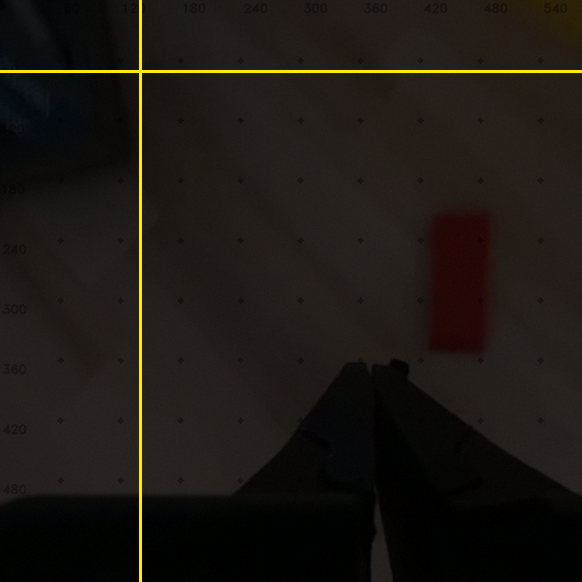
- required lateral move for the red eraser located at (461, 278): Right
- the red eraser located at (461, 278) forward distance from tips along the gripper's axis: 2.8 inches
